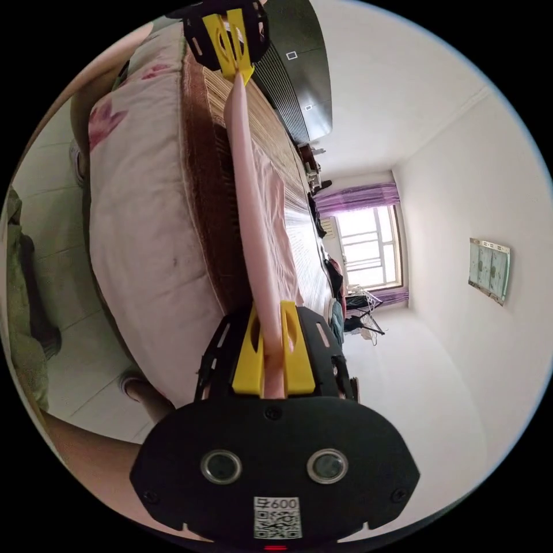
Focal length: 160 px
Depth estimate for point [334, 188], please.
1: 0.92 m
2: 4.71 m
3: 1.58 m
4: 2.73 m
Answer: 2: 4.71 m
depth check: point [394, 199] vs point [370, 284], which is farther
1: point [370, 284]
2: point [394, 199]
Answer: 1: point [370, 284]
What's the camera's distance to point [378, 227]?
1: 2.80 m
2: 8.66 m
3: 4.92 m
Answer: 3: 4.92 m
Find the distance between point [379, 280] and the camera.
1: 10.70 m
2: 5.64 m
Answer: 2: 5.64 m
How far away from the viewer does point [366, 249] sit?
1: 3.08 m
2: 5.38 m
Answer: 2: 5.38 m
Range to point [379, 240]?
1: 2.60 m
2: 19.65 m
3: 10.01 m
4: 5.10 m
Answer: 4: 5.10 m
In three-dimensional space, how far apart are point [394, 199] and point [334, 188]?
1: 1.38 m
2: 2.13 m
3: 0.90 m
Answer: 2: 2.13 m
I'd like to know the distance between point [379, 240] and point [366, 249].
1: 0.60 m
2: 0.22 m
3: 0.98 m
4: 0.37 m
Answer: 1: 0.60 m
